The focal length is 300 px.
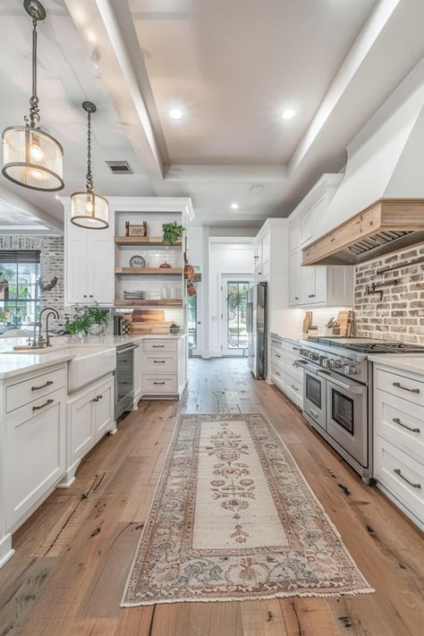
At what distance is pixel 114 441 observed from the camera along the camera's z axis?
2736 mm

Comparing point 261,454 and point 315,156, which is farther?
point 315,156

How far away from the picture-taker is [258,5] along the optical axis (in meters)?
1.96

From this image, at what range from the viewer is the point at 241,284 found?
811 centimetres

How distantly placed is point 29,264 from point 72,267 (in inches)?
147

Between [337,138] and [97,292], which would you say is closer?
[337,138]

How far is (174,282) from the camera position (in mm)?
4703

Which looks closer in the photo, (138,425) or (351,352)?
(351,352)

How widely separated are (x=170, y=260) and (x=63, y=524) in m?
3.67

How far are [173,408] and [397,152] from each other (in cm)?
331

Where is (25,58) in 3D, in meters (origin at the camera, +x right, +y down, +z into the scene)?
(-1.44, -2.00, 2.30)

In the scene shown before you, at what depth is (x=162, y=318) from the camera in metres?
4.63

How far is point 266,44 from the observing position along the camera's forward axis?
2266 mm

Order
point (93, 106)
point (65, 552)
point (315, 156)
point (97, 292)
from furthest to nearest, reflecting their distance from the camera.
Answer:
point (97, 292) > point (315, 156) > point (93, 106) > point (65, 552)

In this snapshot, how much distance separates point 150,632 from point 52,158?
2.44 meters

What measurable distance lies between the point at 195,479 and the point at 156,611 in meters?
0.93

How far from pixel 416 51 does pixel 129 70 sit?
6.80ft

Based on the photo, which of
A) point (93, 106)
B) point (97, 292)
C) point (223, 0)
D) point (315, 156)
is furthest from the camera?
point (97, 292)

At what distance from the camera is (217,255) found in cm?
796

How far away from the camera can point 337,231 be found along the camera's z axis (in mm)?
2676

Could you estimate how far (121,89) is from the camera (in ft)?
7.77

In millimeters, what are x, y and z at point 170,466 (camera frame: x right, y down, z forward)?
(-314, 1121, 2262)

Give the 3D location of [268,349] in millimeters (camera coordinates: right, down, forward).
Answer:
(965, 532, 5086)
